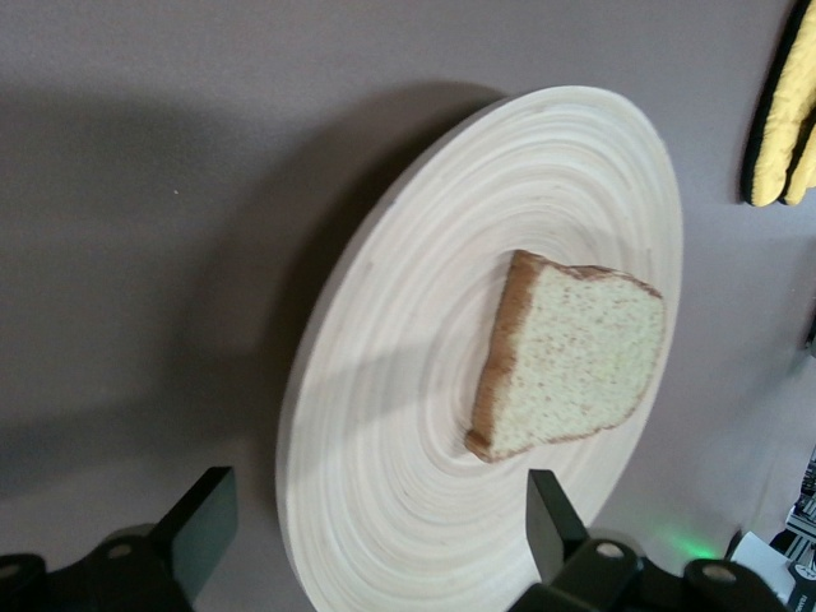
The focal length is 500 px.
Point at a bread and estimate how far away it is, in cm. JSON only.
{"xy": [576, 338], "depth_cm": 28.9}
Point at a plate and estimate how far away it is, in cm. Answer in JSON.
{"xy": [398, 522], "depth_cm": 24.9}
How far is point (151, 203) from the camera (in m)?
0.16
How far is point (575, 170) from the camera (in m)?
0.25
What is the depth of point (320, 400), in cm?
17.9
